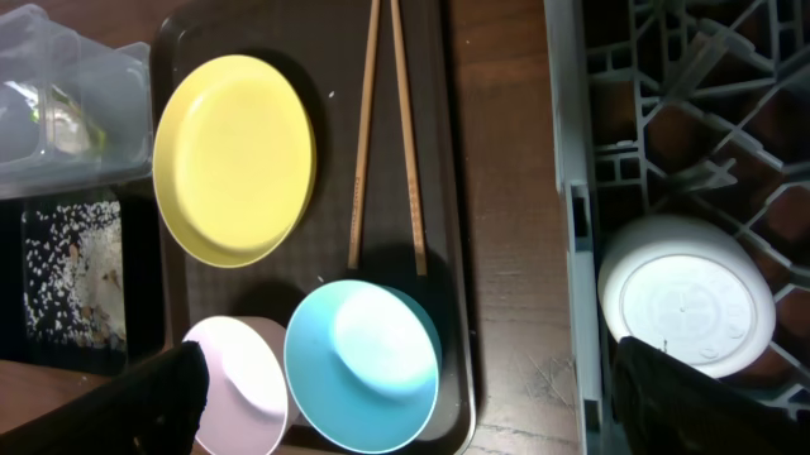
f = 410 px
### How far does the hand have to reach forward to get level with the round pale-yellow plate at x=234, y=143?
300 mm

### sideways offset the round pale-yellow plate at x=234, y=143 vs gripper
left by 154 mm

